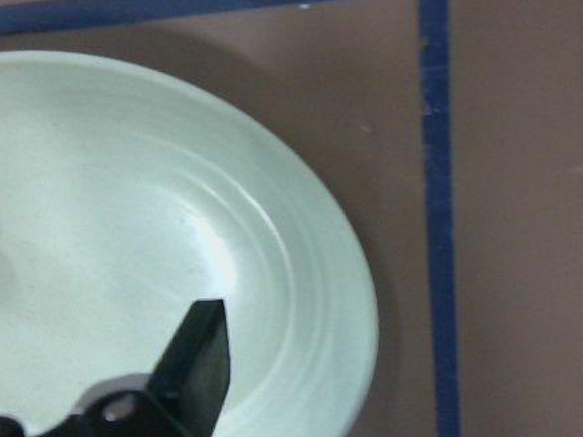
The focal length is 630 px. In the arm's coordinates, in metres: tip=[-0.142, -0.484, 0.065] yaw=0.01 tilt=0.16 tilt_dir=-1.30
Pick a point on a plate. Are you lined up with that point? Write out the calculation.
Plate: at (122, 197)
Where the gripper would land: (397, 205)
Error right in the image ≈ -0.092 m
Error up in the image ≈ 0.010 m
Image right, in the arm's axes = (cos(yaw), sin(yaw)) = (cos(0.01), sin(0.01)) = (1.000, 0.010)
Image up, in the arm's axes = (-sin(yaw), cos(yaw)) = (-0.010, 1.000)
Move = error right × image right + error up × image up = -0.092 × (1.000, 0.010) + 0.010 × (-0.010, 1.000) = (-0.092, 0.009) m
New position = tip + move = (-0.142, -0.484) + (-0.092, 0.009) = (-0.234, -0.475) m
Length of the move = √((-0.092)² + 0.009²) = 0.092 m
Lined up (within 0.02 m)? 0.092 ≥ 0.02, so no
